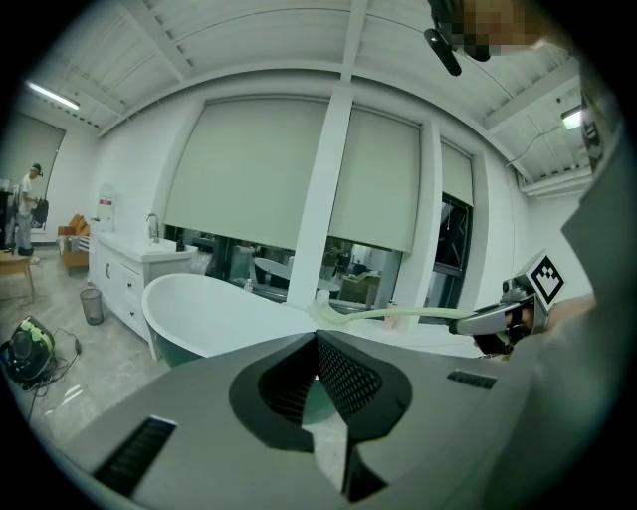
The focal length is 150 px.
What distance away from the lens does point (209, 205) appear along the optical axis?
1.15 m

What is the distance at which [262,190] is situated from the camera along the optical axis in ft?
3.77

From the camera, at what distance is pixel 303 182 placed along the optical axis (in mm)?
1151

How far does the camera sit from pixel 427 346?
1076mm

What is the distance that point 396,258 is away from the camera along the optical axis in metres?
1.43

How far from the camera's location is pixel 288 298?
3.494 ft

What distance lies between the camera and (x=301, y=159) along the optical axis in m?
1.14

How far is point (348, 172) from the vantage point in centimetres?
117.1

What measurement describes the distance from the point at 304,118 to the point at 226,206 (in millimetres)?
1092

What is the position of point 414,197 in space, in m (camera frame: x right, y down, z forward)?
(0.879, -0.526, 1.189)

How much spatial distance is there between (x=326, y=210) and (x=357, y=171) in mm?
502

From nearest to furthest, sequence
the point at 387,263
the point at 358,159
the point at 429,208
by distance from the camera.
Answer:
1. the point at 429,208
2. the point at 358,159
3. the point at 387,263

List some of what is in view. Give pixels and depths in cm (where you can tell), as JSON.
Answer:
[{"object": "tub", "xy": [198, 309], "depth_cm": 78.0}, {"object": "handle", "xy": [398, 315]}]

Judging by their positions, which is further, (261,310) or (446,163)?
(446,163)

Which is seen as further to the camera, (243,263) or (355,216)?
(243,263)

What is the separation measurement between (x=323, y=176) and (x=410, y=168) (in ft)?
2.87

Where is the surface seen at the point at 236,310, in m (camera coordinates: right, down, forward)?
(-0.580, 0.391, 0.952)

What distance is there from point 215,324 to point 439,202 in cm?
192.5
